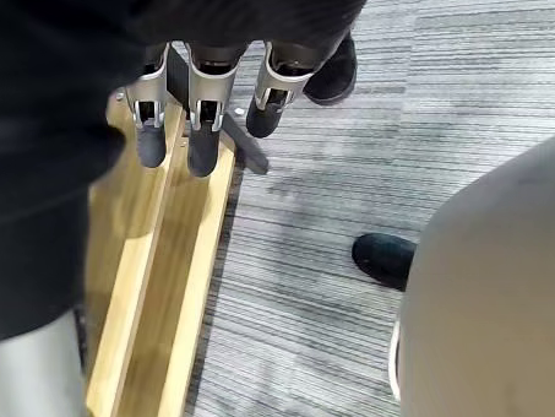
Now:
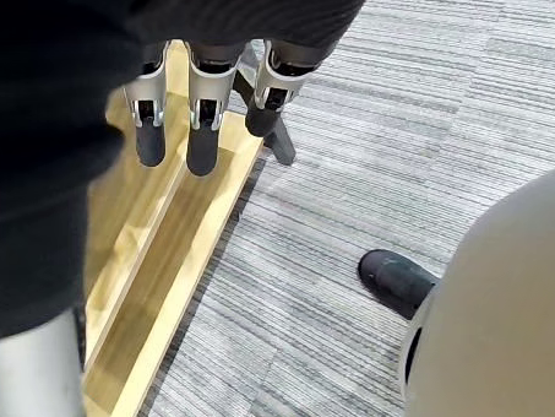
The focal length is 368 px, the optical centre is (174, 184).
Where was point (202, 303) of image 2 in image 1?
[214, 326]
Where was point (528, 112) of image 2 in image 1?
[469, 76]
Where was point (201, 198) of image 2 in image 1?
[188, 225]
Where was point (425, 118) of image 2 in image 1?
[378, 103]
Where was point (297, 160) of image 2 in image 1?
[270, 167]
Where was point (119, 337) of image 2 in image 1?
[140, 380]
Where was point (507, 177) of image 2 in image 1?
[466, 139]
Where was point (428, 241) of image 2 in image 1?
[410, 215]
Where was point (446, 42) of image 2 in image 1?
[378, 30]
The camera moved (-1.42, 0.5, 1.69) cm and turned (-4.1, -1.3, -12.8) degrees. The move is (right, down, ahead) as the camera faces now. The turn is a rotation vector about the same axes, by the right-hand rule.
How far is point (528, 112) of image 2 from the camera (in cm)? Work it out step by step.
In image 1: (469, 76)
Lens distortion: too large to triangulate
Estimated depth ≈ 46.6 cm
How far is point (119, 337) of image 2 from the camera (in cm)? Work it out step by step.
In image 1: (140, 380)
Lens distortion: small
Corrected for the turn = (140, 380) rotated by (4.1, 1.3, 12.8) degrees = (111, 336)
Disparity in x = 111 - 119 = -8 px, too small to triangulate
Estimated depth ≈ 51.2 cm
